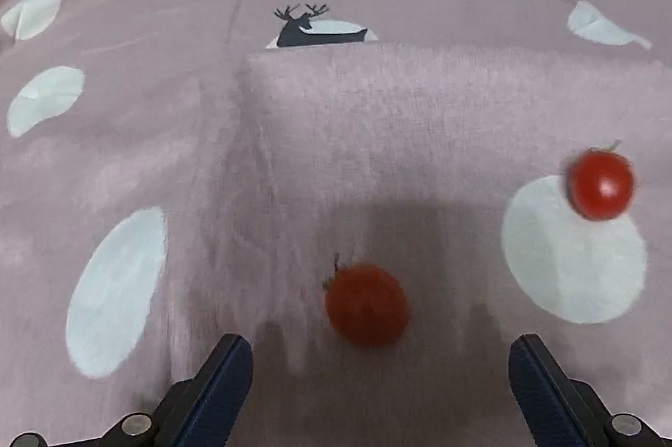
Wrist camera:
the dark red tomato @ (363, 302) broader than 5.3 cm -> no
depth from camera for the dark red tomato @ (363, 302) -> roughly 13.0 cm
How far apart, point to point, are the dark red tomato @ (363, 302) and the pink spotted cloth @ (146, 169)? -> roughly 11.7 cm
From this vantage point, how far off is the pink spotted cloth @ (146, 169)? -> roughly 16.7 cm
